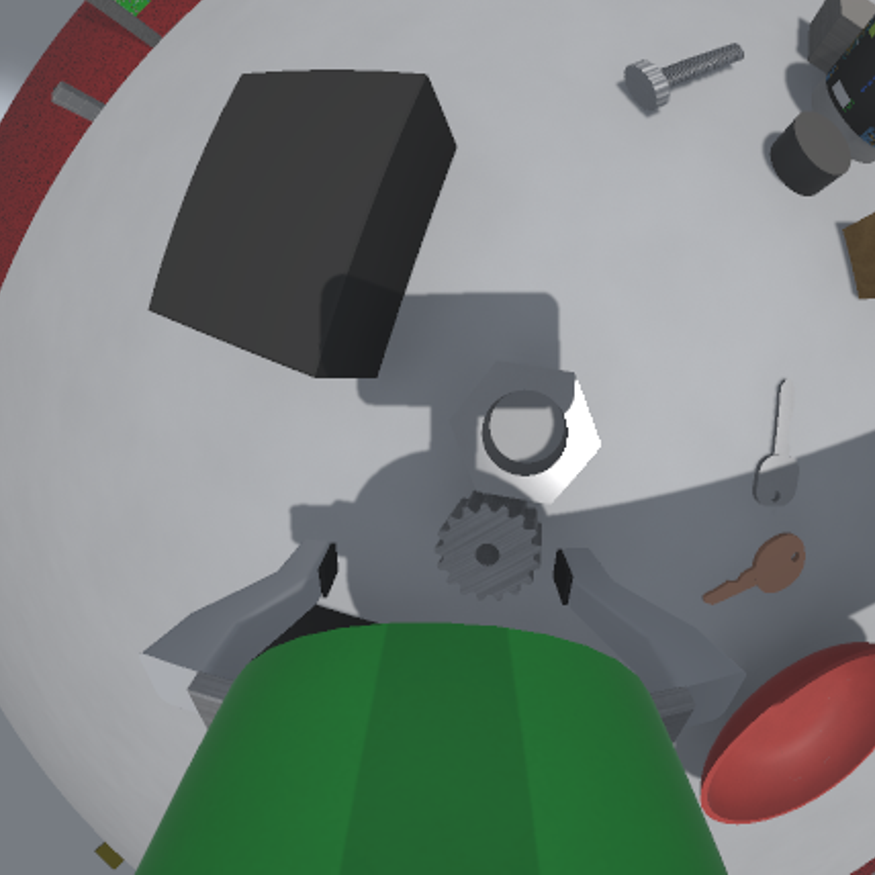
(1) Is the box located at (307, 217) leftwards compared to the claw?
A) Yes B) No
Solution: A
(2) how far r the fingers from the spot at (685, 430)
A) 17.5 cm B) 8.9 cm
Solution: B
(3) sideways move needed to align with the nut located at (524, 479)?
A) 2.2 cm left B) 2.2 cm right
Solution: B
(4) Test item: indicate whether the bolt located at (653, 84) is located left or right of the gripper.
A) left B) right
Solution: B
